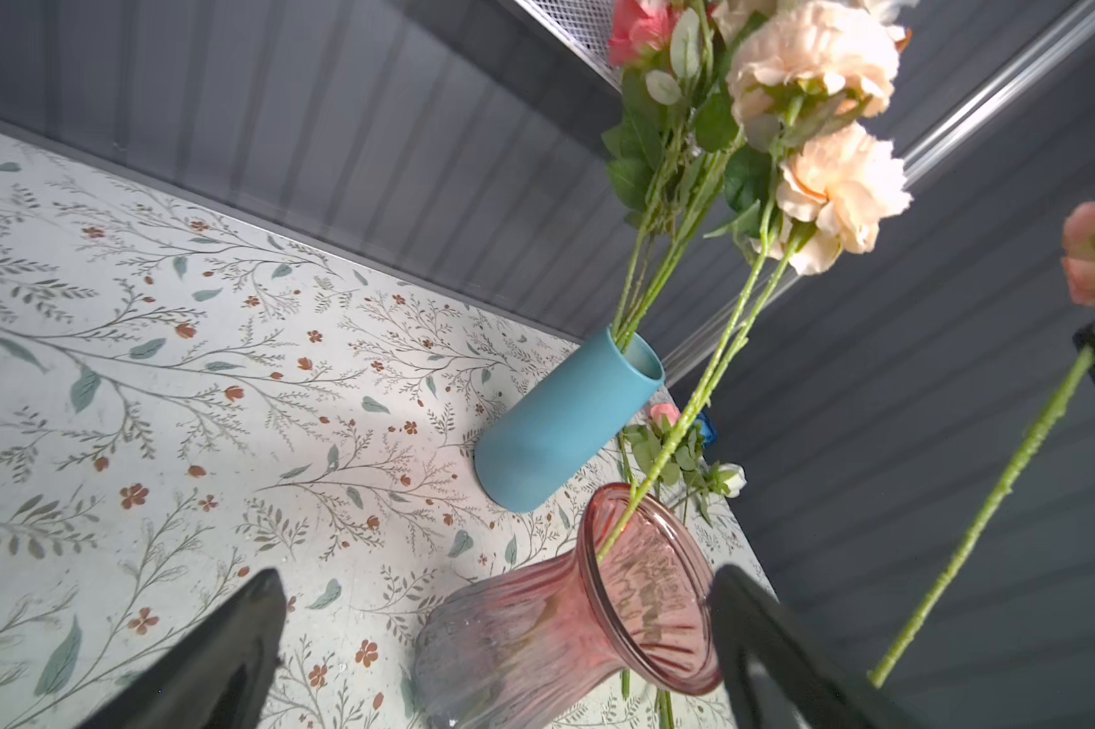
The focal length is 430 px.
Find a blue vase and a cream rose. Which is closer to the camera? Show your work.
Blue vase: pixel (545, 438), depth ≈ 42.1 cm
Cream rose: pixel (840, 187), depth ≈ 22.2 cm
Compare the depths: 22.2 < 42.1
Answer: cream rose
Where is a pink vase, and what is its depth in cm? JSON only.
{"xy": [532, 634], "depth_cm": 26.0}
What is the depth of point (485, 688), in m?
0.274
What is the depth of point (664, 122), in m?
0.341
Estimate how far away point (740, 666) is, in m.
0.084
